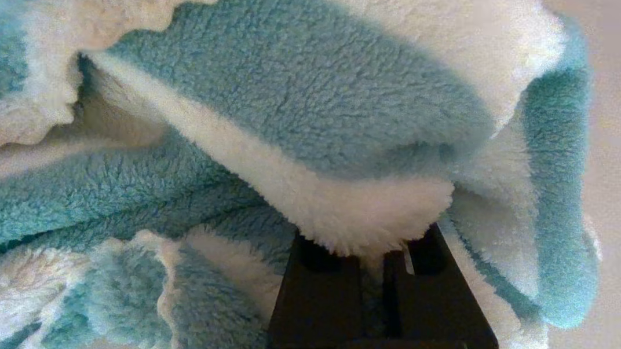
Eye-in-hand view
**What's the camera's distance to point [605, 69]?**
170 millimeters

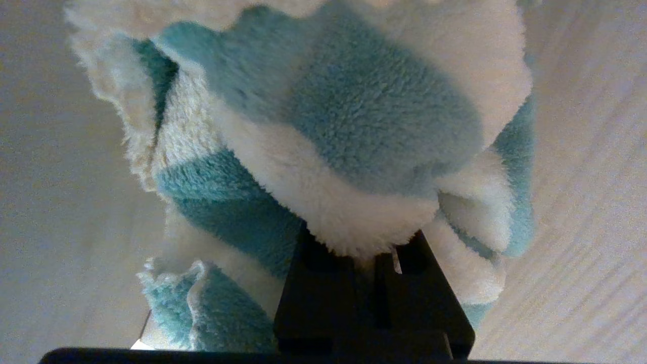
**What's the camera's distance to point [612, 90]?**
166 millimeters

